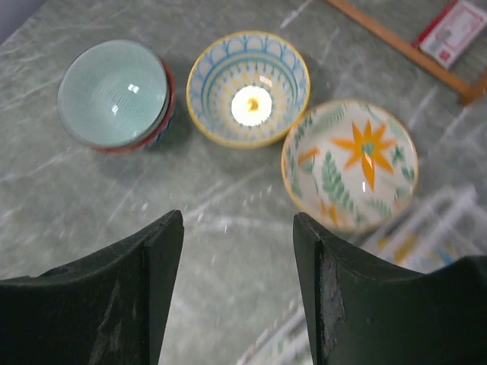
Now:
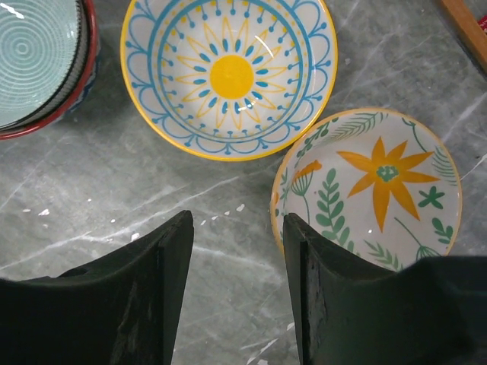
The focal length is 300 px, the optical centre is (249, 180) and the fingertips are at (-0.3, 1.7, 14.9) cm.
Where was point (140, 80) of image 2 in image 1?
[197, 111]
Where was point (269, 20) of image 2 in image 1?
[270, 68]
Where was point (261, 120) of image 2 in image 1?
[274, 128]
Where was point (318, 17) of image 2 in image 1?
[294, 58]
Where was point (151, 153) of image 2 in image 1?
[207, 161]
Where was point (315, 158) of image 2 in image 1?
[313, 146]
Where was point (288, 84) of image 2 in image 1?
[287, 103]
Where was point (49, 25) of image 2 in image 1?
[149, 92]
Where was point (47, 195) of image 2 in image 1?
[146, 195]
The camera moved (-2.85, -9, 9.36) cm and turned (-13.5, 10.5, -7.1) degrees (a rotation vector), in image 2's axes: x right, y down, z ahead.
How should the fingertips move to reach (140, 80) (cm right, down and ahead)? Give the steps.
Match in image 1: (197, 111)
Lens distortion: small
Corrected for the turn = (197, 111) rotated by (13.5, -10.5, 7.1) degrees = (145, 14)
Shift in y = 14 - 80 = -66 px
Pixels from centre = 14 - 180 = -166 px
Depth = (focal length × move down - pixels from centre × move ahead) / shift = (300 × (-9) - (-166) × 9.36) / (-66) = (-2700 - (-1553.76)) / (-66) = -1146.24 / (-66) = 17.4 cm
Right of the camera = (x - centre x) × depth / focal length = (140 - 249) × 17.4 / 300 = -6.3 cm
Down from the camera = (y - centre y) × depth / focal length = (80 - 180) × 17.4 / 300 = -5.8 cm
Offset = (right, down, depth) - fingertips = (-6.3, -5.8, 17.4) - (-0.3, 1.7, 14.9) = (-6.0, -7.5, 2.5) cm
Between the fingers? no
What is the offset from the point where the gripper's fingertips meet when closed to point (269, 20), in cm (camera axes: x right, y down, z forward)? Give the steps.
Match in image 1: (270, 68)
Lens distortion: small
Corrected for the turn = (270, 68) rotated by (13.5, -10.5, 7.1) degrees = (234, -22)
Shift in y = -22 - 20 = -42 px
Pixels from centre = -22 - 180 = -202 px
Depth = (focal length × move down - pixels from centre × move ahead) / shift = (300 × (-9) - (-202) × 9.36) / (-42) = (-2700 - (-1890.72)) / (-42) = -809.28 / (-42) = 19.3 cm
Right of the camera = (x - centre x) × depth / focal length = (269 - 249) × 19.3 / 300 = 1.3 cm
Down from the camera = (y - centre y) × depth / focal length = (20 - 180) × 19.3 / 300 = -10.3 cm
Offset = (right, down, depth) - fingertips = (1.3, -10.3, 19.3) - (-0.3, 1.7, 14.9) = (1.6, -12.0, 4.4) cm
Between the fingers? no
